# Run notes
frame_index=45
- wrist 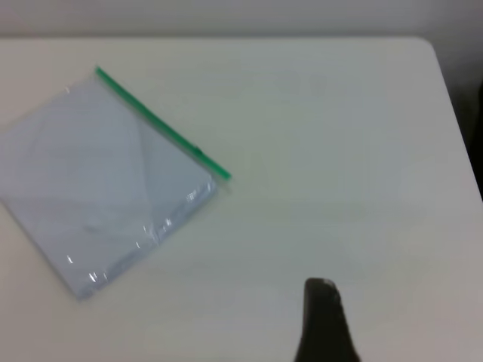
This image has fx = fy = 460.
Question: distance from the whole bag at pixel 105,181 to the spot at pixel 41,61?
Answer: Approximately 278 mm.

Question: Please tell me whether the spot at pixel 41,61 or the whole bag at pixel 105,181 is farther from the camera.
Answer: the spot at pixel 41,61

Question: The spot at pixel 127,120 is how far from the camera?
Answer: The spot at pixel 127,120 sits about 653 mm away.

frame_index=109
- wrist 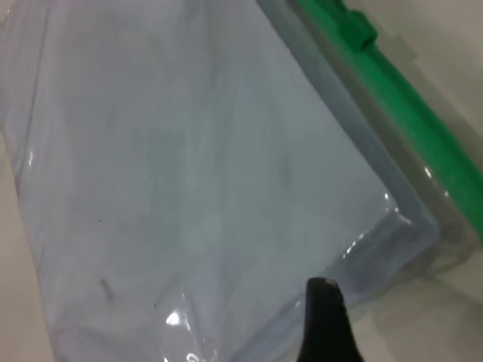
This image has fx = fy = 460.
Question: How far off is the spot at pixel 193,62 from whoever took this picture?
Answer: Approximately 192 mm.

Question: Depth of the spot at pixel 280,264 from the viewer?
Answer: The spot at pixel 280,264 sits about 155 mm away.

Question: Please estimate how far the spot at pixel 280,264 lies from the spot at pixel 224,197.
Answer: Best guess: 35 mm.

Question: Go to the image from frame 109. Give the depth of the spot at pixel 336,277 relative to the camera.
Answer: It's 141 mm away.

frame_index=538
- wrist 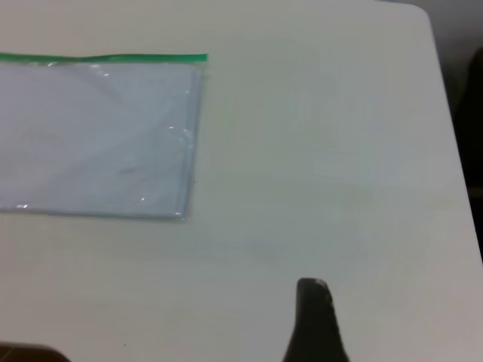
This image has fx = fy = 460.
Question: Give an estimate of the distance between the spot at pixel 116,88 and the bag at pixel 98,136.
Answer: Looks like 74 mm.

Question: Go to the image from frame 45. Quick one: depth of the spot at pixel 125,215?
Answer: I'd estimate 564 mm.

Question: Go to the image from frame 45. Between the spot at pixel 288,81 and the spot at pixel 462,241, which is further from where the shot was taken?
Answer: The spot at pixel 288,81, it's more distant.

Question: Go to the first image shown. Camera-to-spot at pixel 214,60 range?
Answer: Approximately 715 mm.

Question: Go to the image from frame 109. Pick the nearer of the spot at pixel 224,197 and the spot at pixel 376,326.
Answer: The spot at pixel 376,326 sits closer.

